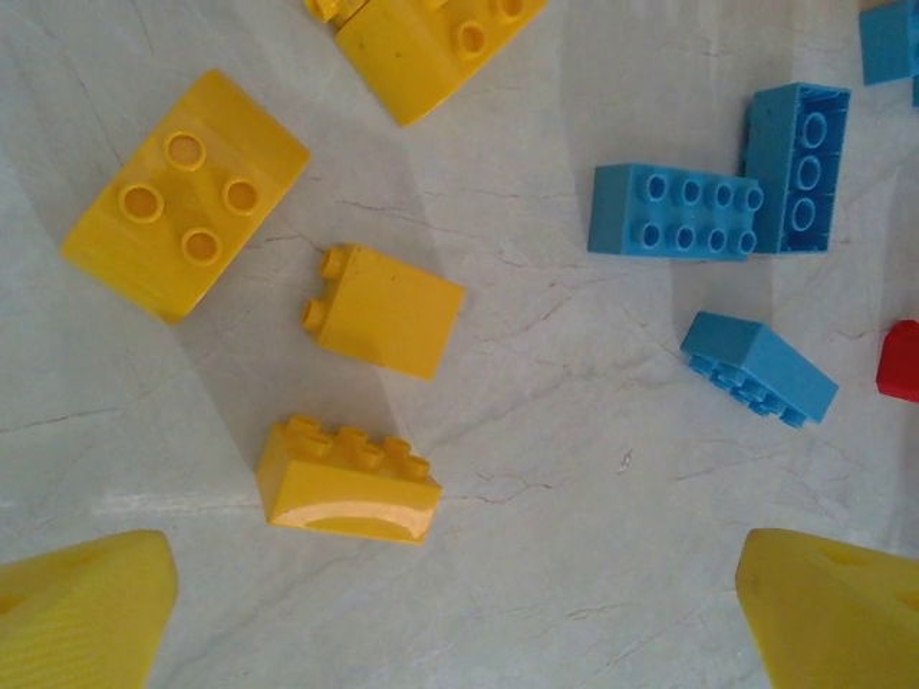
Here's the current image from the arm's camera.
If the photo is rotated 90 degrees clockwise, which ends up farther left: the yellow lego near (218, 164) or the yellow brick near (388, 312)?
the yellow brick
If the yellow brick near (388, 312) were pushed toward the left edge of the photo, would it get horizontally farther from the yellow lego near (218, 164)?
no
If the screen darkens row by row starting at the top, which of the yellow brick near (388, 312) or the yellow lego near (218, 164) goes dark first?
the yellow lego
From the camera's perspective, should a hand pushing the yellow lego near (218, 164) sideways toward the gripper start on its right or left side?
left
